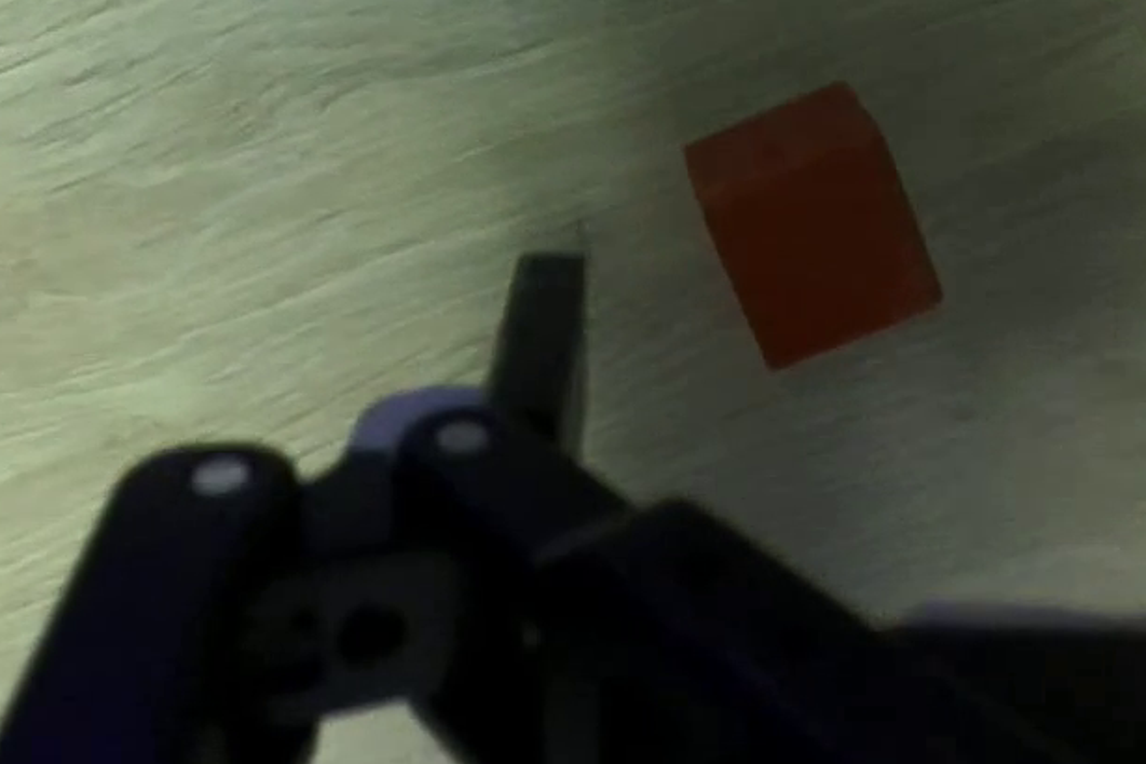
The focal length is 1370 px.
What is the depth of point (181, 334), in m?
0.300
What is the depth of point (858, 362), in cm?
31.8
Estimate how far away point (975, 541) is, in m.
0.339
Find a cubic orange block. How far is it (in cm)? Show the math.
Position in the image: (820, 237)
Endpoints: (767, 110), (857, 337)
Size in the image = √((857 - 767)² + (337 - 110)²) = 244 px
True size ≈ 5.1 cm
Depth = focal length · true size / size in the image = 1370 · 5.1 / 244 = 28.6 cm
